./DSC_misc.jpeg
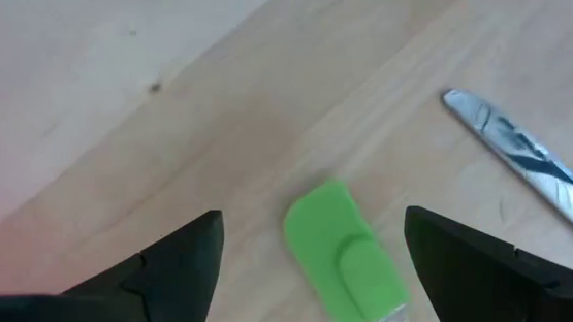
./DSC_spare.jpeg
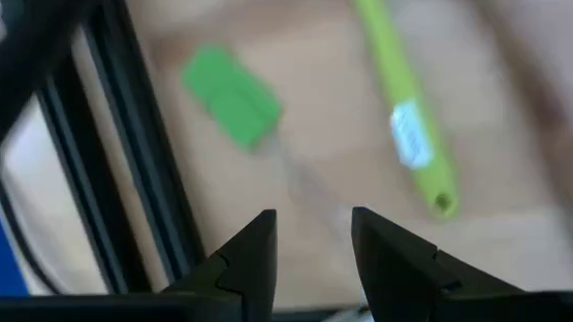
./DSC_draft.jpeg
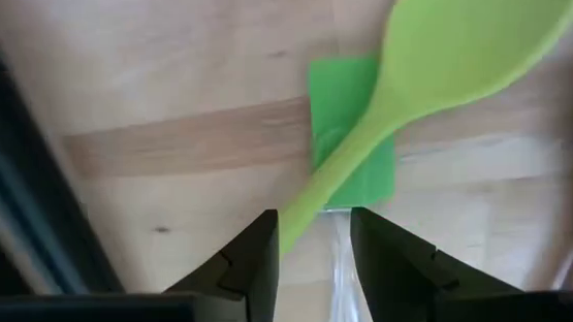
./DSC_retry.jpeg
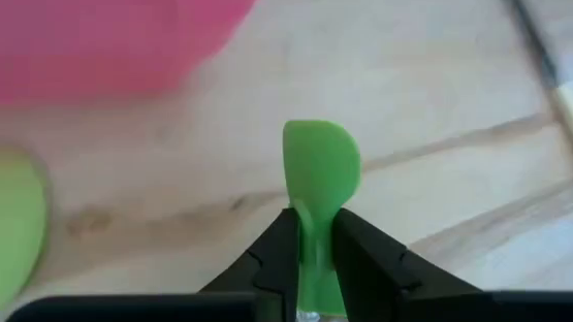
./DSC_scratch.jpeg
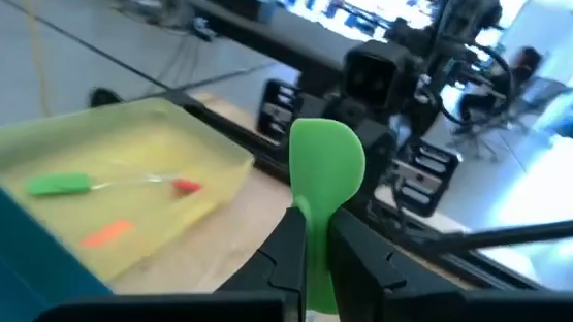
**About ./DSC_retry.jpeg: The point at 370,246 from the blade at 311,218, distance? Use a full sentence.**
The actual distance between the point at 370,246 and the blade at 311,218 is close to 28 millimeters.

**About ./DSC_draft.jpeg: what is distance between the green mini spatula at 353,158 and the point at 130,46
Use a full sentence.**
The point at 130,46 lies at a distance from the green mini spatula at 353,158 of about 95 millimeters.

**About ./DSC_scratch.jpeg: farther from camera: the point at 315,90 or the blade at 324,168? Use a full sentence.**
As for the point at 315,90 and the blade at 324,168, the farther away is the point at 315,90.

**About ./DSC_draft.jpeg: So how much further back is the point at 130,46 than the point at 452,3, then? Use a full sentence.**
The camera's distance to the point at 130,46 is greater than its distance to the point at 452,3 by 22 millimeters.

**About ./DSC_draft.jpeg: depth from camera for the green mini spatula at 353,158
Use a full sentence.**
Along the camera's viewing axis, the green mini spatula at 353,158 is 125 millimeters out.

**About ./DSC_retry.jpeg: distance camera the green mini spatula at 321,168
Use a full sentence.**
The camera is separated from the green mini spatula at 321,168 by 102 millimeters.

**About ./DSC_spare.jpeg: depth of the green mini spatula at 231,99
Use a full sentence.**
The distance from the camera to the green mini spatula at 231,99 comes out to 206 millimeters.

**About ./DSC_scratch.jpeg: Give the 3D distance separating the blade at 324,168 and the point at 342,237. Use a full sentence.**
From the blade at 324,168 to the point at 342,237 it is 26 millimeters.

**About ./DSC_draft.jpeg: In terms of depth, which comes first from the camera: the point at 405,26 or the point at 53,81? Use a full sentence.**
Between the point at 405,26 and the point at 53,81, the one that comes first in depth is the point at 405,26.

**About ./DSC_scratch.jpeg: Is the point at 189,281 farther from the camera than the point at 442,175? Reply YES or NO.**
YES

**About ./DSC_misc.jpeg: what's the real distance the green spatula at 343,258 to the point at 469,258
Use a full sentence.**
The point at 469,258 lies at a distance from the green spatula at 343,258 of about 61 millimeters.

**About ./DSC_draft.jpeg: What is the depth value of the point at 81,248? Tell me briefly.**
The point at 81,248 sits 162 millimeters from the camera.

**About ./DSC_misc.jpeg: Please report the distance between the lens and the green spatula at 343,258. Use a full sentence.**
The image puts the green spatula at 343,258 at a depth of 131 millimeters.

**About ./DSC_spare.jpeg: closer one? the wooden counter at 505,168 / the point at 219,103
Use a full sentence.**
Between the point at 219,103 and the wooden counter at 505,168, the nearer to the camera turns out to be the wooden counter at 505,168.

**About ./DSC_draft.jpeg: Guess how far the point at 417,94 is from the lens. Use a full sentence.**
From the lens, the point at 417,94 is about 113 millimeters away.

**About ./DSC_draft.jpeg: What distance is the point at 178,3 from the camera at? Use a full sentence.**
From where the picture was taken, the point at 178,3 is about 120 millimeters away.

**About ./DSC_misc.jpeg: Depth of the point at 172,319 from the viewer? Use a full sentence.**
From the lens, the point at 172,319 is about 70 millimeters away.

